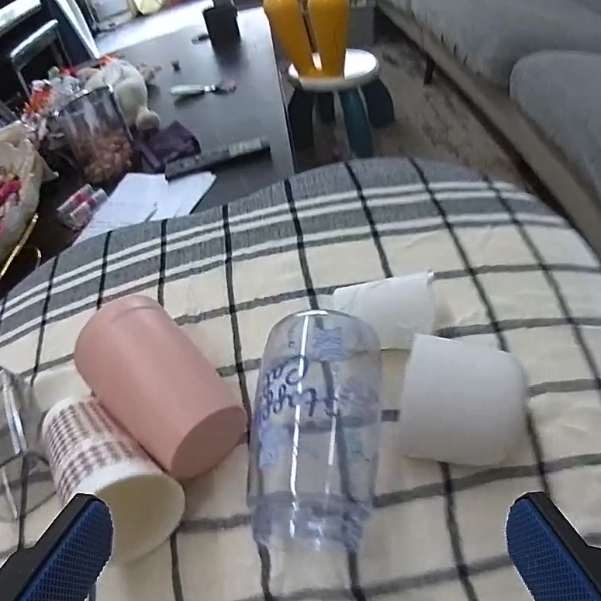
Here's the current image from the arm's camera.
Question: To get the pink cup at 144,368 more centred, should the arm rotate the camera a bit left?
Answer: Yes.

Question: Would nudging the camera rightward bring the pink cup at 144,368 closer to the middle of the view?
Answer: No.

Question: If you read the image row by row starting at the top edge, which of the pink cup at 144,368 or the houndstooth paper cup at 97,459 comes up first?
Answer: The pink cup.

